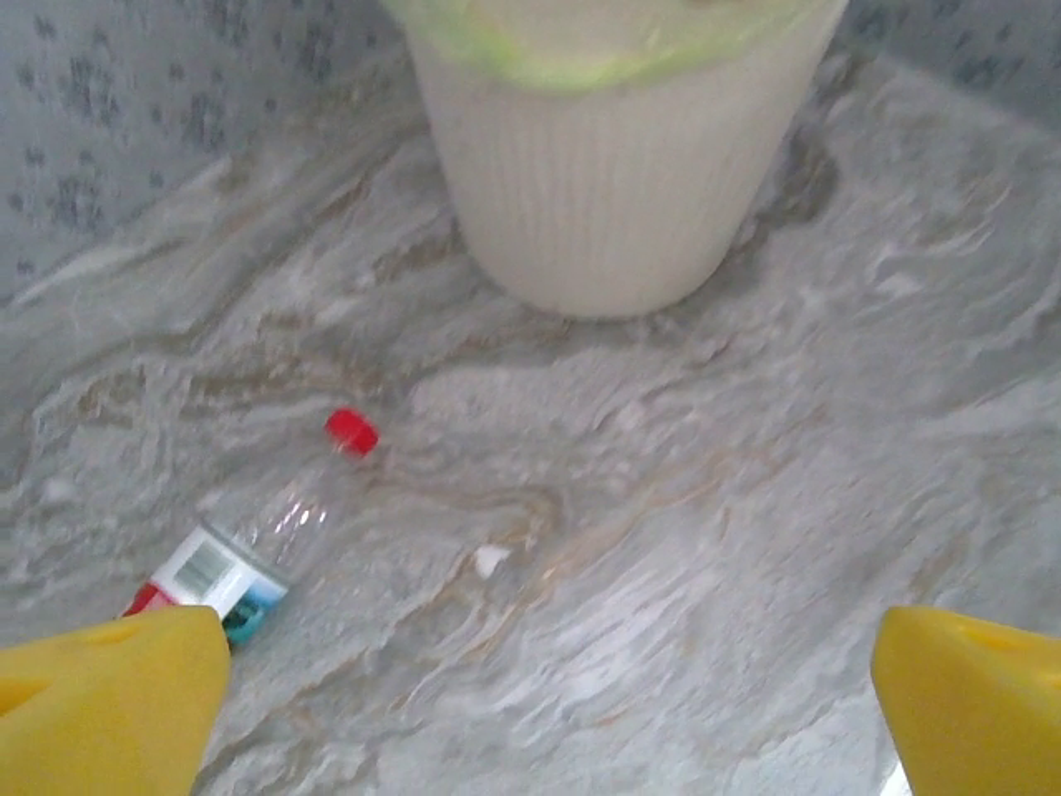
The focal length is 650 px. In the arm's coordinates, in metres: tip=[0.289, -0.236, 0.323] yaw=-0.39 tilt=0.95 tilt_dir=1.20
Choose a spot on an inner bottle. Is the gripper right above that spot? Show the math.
Inner bottle: at (274, 531)
Going straight down, the gripper lands at: (562, 728)
Error right in the picture ≈ -0.181 m
Error up in the picture ≈ 0.111 m
Picture right, in the arm's axes = (cos(yaw), sin(yaw)) = (cos(-0.39), sin(-0.39)) = (0.925, -0.380)
Picture up, in the arm's axes = (-sin(yaw), cos(yaw)) = (0.380, 0.925)
Move = error right × picture right + error up × picture up = -0.181 × (0.925, -0.380) + 0.111 × (0.380, 0.925) = (-0.125, 0.171) m
Goal = tip + move = (0.289, -0.236) + (-0.125, 0.171) = (0.164, -0.065) m
Distance to move = √((-0.125)² + 0.171²) = 0.212 m
Lined up (within 0.02 m)? 0.212 ≥ 0.02, so no
